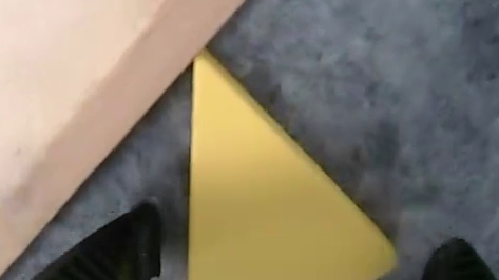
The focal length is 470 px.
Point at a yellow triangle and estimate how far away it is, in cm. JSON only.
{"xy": [266, 220], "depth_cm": 10.7}
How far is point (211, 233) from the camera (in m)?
0.11
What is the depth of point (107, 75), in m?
0.09
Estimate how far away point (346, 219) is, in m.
0.11
